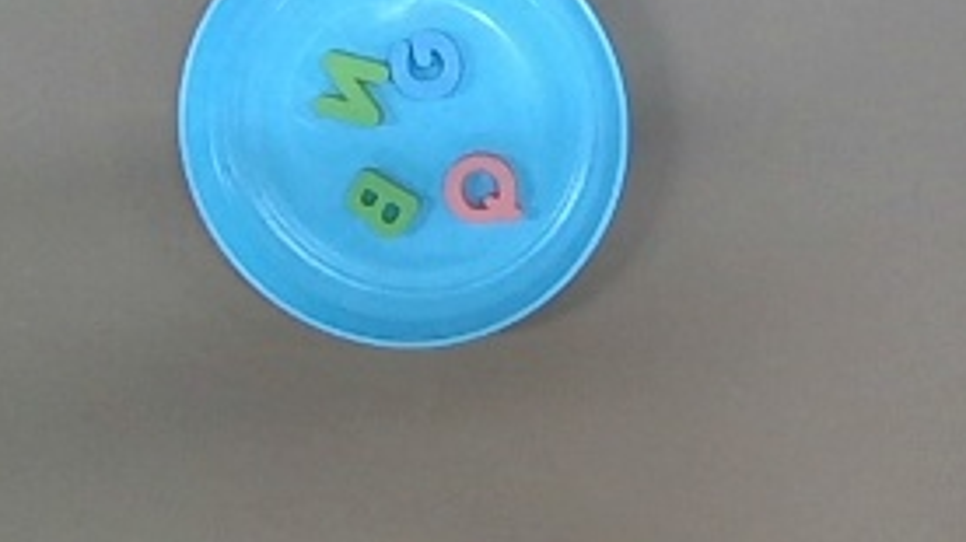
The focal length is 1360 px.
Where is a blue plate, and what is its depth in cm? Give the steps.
Position in the image: (400, 92)
Opposite edges: (180, 124), (624, 124)
Size in pixels = 624 - 180 = 444 px
Real size ~ 19.6 cm
Depth = focal length * real size / size in pixels = 1360 * 19.6 / 444 = 60.0 cm
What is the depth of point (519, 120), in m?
0.61
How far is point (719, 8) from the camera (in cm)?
60.8
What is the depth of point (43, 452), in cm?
65.3
